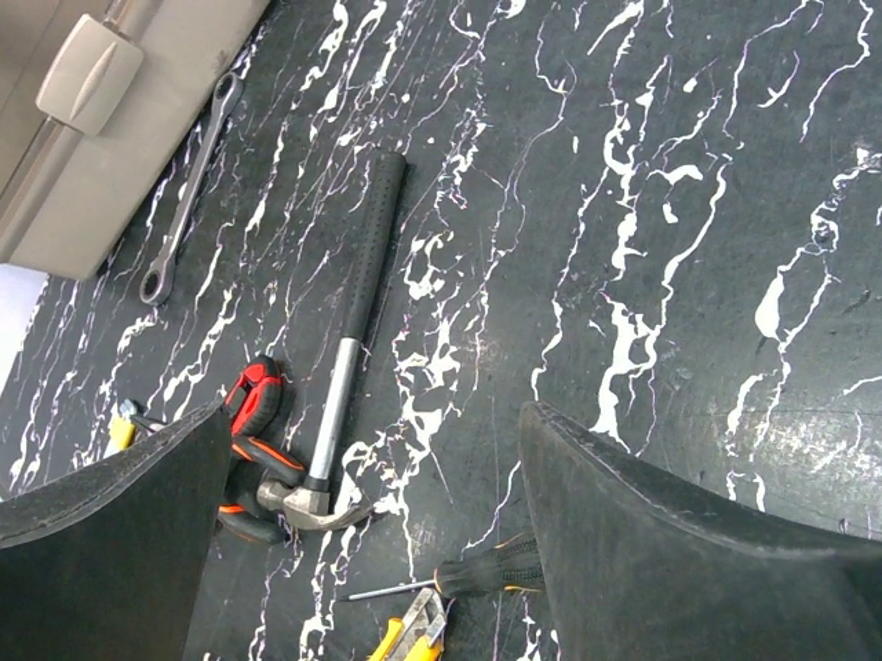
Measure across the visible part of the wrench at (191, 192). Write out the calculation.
Actual span ≈ 22.7 cm
Opposite edges: (150, 303), (235, 76)
Apparent span = √((235 - 150)² + (303 - 76)²) = 242 px
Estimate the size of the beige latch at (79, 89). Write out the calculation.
Actual span ≈ 8.6 cm
Opposite edges: (60, 120), (115, 34)
Apparent span = √((115 - 60)² + (120 - 34)²) = 102 px
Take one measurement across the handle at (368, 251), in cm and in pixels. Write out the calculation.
Actual span ≈ 12.7 cm
Opposite edges: (350, 338), (391, 151)
Apparent span = √((391 - 350)² + (338 - 151)²) = 191 px
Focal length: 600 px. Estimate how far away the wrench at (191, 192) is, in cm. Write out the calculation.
Distance = focal length × actual span / apparent span = 600 × 22.7 / 242 = 56.3 cm
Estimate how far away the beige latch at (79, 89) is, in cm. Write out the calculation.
Distance = focal length × actual span / apparent span = 600 × 8.6 / 102 = 50.6 cm
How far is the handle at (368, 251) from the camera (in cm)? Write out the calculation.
Distance = focal length × actual span / apparent span = 600 × 12.7 / 191 = 39.9 cm
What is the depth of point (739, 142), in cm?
27.1
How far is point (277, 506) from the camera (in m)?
0.37
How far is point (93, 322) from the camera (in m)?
0.62
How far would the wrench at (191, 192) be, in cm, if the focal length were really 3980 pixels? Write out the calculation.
Distance = focal length × actual span / apparent span = 3980 × 22.7 / 242 = 373.3 cm
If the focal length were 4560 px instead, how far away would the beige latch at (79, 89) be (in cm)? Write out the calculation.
Distance = focal length × actual span / apparent span = 4560 × 8.6 / 102 = 384.5 cm
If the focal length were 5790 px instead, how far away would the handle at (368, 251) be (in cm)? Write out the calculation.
Distance = focal length × actual span / apparent span = 5790 × 12.7 / 191 = 385.0 cm
